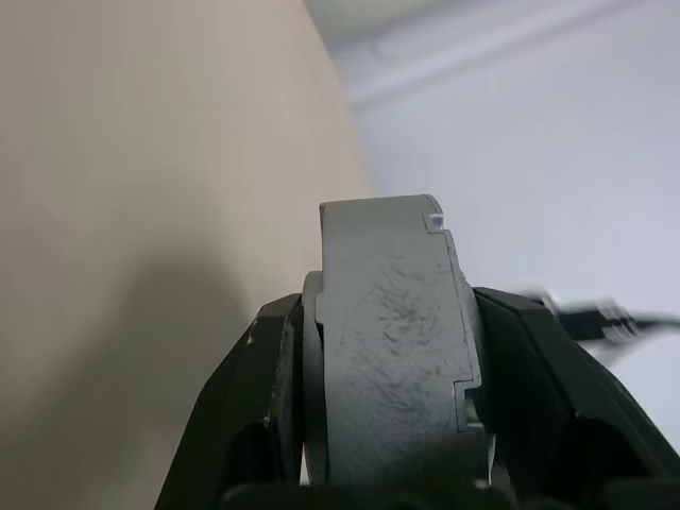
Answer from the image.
whether the spot at pixel (371, 377) is farther from the viewer than the spot at pixel (475, 115)
(Y/N)
N
Give me the depth of the spot at pixel (597, 17). Measure in centimeters.
81.2
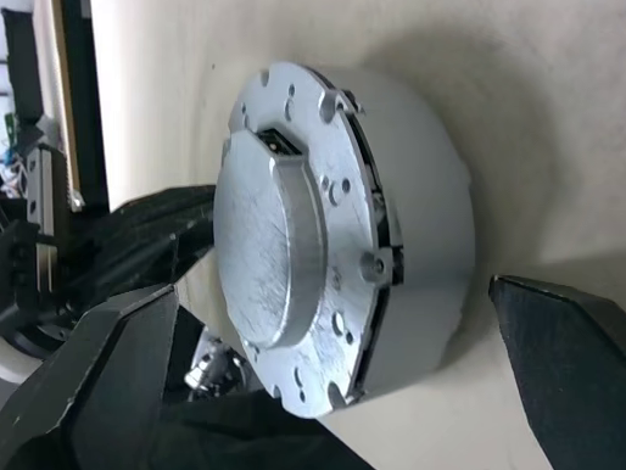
whether the spot at pixel (431, 412) is farther from the viewer than the spot at pixel (355, 163)
(Y/N)
Y
Give me the depth of the spot at pixel (307, 162). Measure in centimeters.
10.0
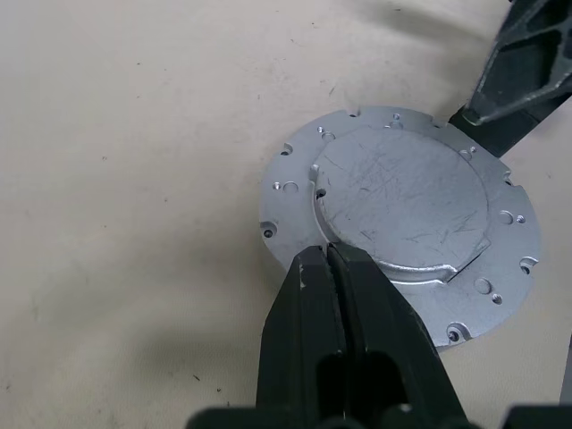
whether the spot at pixel (147, 125) is farther from the viewer than the spot at pixel (276, 181)
(Y/N)
Y
Give me the depth of the spot at pixel (121, 406). Measure in centimeters.
10.5
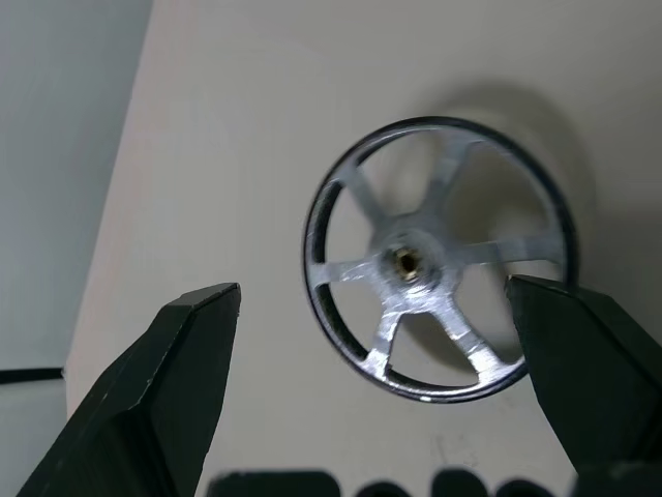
whether the spot at pixel (560, 305) is farther from the viewer than the spot at pixel (94, 401)
(Y/N)
Y
Give me the depth of the spot at pixel (420, 242). Measure in centimeters.
11.0
